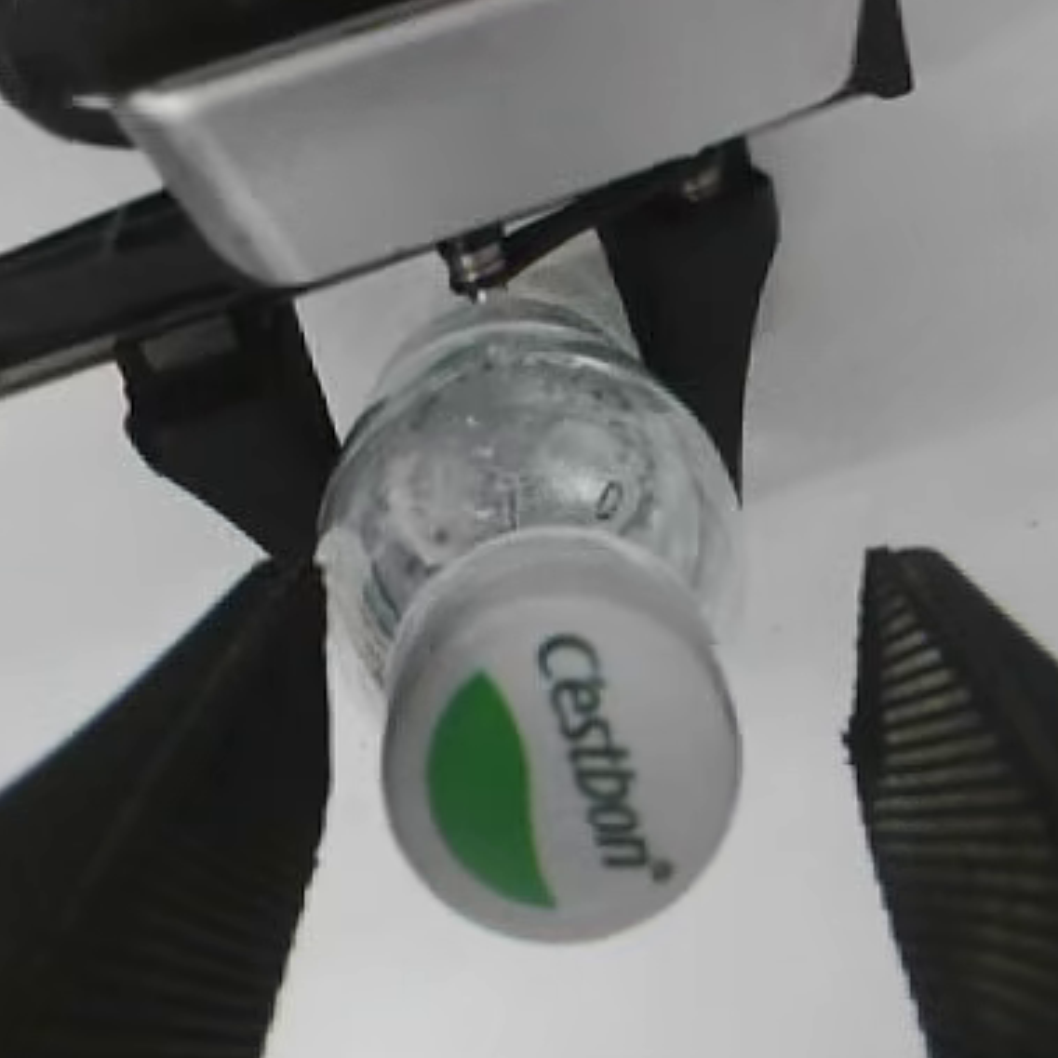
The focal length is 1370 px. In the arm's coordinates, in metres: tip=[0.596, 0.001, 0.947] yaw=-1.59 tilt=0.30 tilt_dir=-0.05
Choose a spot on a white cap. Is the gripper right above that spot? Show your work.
White cap: pixel (559, 771)
Where the gripper would land: (602, 657)
Error right in the picture: about -0.004 m
Error up in the picture: about -0.006 m
Picture right, in the arm's axes = (cos(yaw), sin(yaw)) = (cos(-1.59), sin(-1.59)) = (-0.019, -1.000)
Picture up, in the arm's axes = (-sin(yaw), cos(yaw)) = (1.000, -0.019)
Move = error right * picture right + error up * picture up = -0.004 * (-0.019, -1.000) + (-0.006) * (1.000, -0.019) = (-0.006, 0.004) m
New position = tip + move = (0.596, 0.001) + (-0.006, 0.004) = (0.590, 0.005) m
Distance to move = sqrt((-0.006)^2 + 0.004^2) = 0.007 m
Lined up (within 0.02 m)? 0.007 < 0.02, so yes
